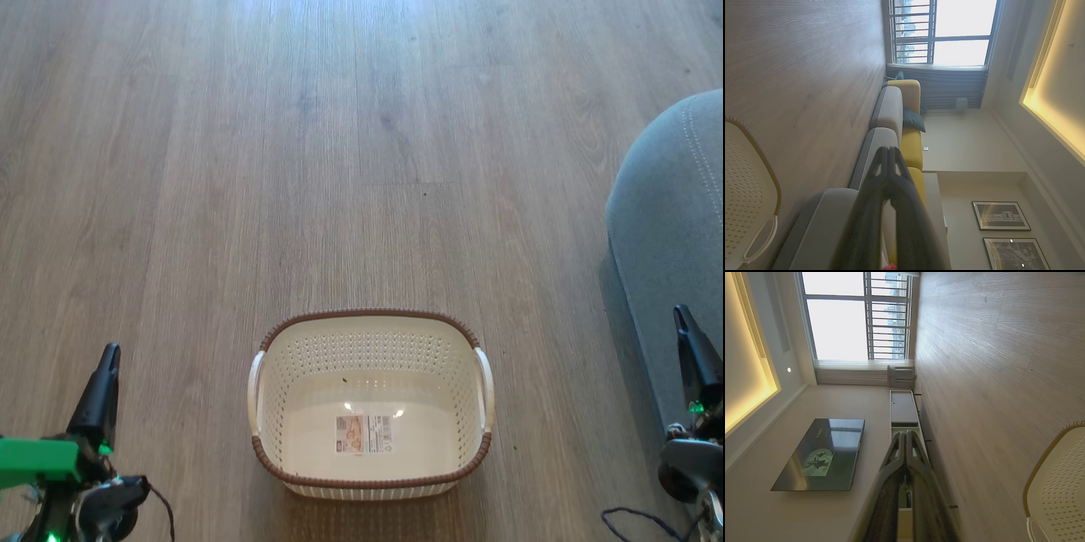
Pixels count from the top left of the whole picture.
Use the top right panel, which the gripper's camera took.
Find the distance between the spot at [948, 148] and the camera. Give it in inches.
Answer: 124.7 inches
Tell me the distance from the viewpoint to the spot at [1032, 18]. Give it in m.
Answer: 3.213 metres
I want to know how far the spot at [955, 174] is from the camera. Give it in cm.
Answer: 282.3 centimetres
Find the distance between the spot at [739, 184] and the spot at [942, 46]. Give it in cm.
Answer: 421.2 centimetres
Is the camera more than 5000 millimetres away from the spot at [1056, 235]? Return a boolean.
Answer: false
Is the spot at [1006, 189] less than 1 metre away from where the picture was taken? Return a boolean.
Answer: false
